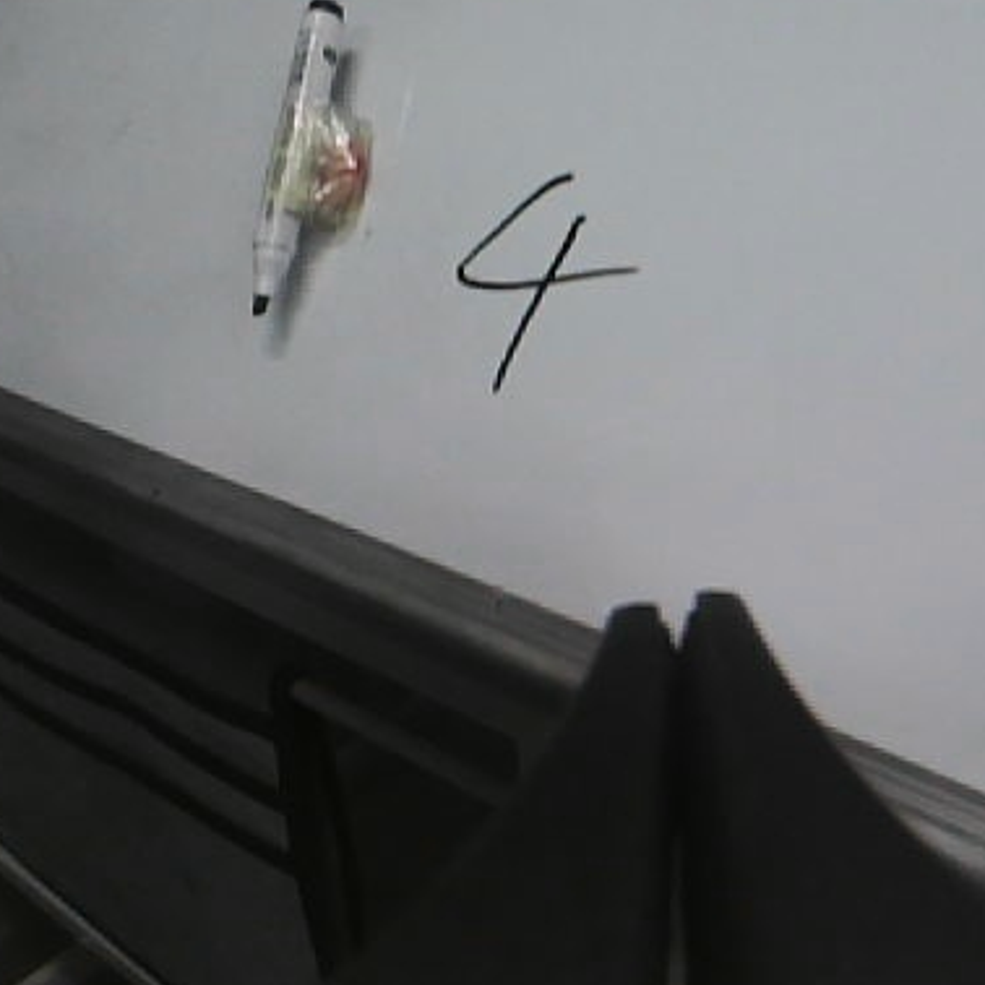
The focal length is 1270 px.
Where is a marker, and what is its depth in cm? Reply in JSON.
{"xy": [324, 19], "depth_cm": 49.5}
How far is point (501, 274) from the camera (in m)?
0.433
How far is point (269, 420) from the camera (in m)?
0.466
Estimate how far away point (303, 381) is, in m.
0.465
